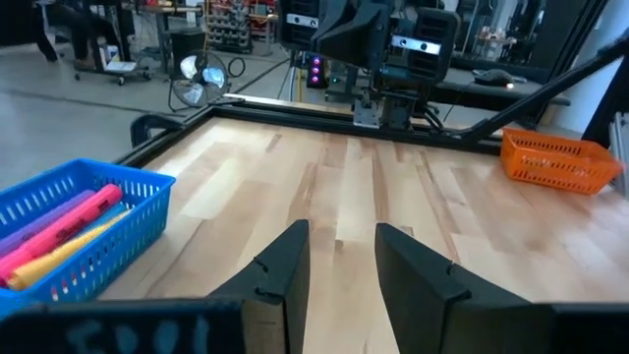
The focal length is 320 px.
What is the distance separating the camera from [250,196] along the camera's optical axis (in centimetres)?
39.4

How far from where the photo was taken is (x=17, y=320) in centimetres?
3.5

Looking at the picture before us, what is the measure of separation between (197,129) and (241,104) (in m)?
0.137

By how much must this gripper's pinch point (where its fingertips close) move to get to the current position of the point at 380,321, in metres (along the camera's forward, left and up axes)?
(0.144, -0.041, -0.093)

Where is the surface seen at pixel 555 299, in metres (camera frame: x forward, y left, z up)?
(0.291, -0.220, -0.110)

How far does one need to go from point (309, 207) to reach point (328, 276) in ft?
0.364

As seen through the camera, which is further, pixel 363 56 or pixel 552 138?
pixel 552 138

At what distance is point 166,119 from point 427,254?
1.696 ft

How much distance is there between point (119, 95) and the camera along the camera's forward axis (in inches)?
124.22

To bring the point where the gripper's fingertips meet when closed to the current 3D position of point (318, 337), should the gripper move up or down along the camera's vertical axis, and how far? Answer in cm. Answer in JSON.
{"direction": "down", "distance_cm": 9.8}

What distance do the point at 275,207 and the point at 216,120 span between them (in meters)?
0.316

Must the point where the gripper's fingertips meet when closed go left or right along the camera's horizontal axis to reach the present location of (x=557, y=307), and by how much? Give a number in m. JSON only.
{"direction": "right", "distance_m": 0.018}

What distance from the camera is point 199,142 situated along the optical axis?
0.521 metres

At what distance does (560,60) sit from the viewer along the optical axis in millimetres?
3484

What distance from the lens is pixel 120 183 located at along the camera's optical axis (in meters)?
0.321

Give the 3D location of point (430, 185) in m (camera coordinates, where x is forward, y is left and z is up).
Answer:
(0.466, -0.166, -0.008)

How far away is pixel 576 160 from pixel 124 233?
1.942 ft

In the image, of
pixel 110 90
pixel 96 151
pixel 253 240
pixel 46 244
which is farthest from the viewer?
pixel 110 90

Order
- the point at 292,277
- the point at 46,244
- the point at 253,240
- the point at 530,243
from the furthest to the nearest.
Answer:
the point at 530,243 → the point at 253,240 → the point at 46,244 → the point at 292,277

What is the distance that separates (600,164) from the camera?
0.467m

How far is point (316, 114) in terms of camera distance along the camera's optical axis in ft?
2.161

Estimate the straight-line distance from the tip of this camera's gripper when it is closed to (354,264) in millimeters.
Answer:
209

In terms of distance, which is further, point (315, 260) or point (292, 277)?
point (315, 260)

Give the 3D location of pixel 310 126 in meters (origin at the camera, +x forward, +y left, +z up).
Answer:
(0.620, 0.014, 0.104)

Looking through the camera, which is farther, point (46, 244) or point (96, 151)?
point (96, 151)

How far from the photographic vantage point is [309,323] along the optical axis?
0.245m

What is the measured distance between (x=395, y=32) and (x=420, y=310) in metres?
0.285
